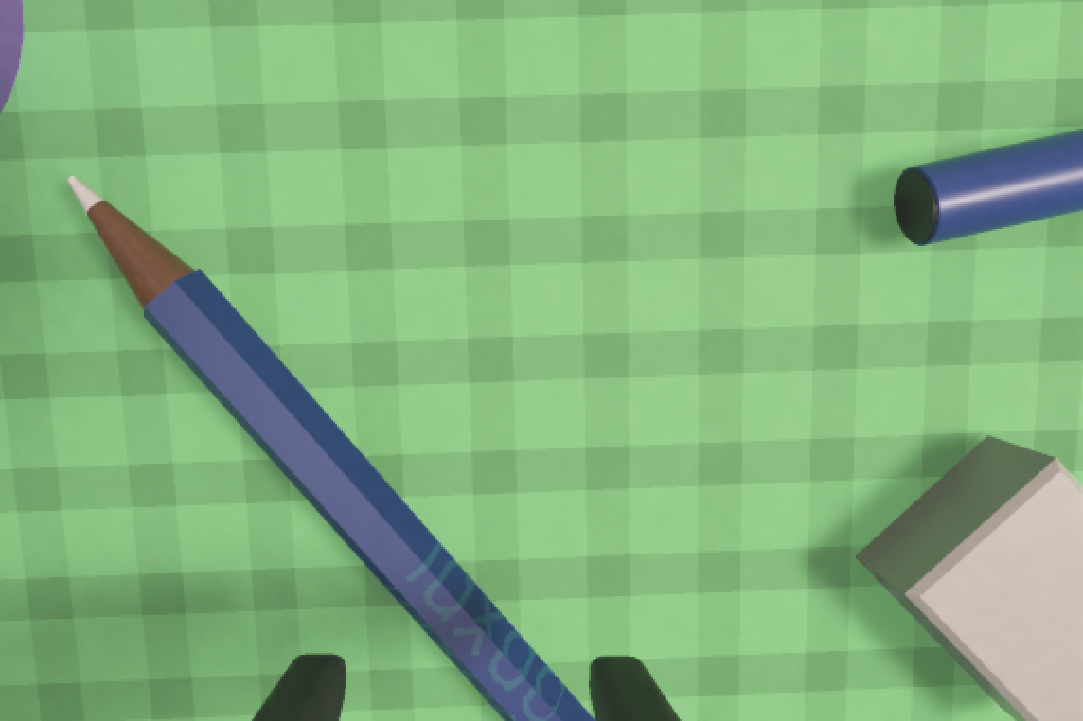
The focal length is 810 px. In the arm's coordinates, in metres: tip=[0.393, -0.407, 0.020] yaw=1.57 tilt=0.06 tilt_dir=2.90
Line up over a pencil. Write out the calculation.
Pencil: pixel (358, 504)
Spot straight below the gripper: (466, 601)
Offset right in the picture ≈ -0.014 m
Offset up in the picture ≈ 0.014 m
Picture right, in the arm's axes = (cos(yaw), sin(yaw)) = (cos(1.57), sin(1.57)) = (0.001, 1.000)
Picture up, in the arm's axes = (-sin(yaw), cos(yaw)) = (-1.000, 0.001)
Move = offset right × picture right + offset up × picture up = -0.014 × (0.001, 1.000) + 0.014 × (-1.000, 0.001) = (-0.014, -0.014) m
Goal = tip + move = (0.393, -0.407) + (-0.014, -0.014) = (0.379, -0.421) m
Length of the move = √((-0.014)² + (-0.014)²) = 0.01980 m
Lined up before the move (within 0.02 m)? 0.01980 < 0.02, so yes
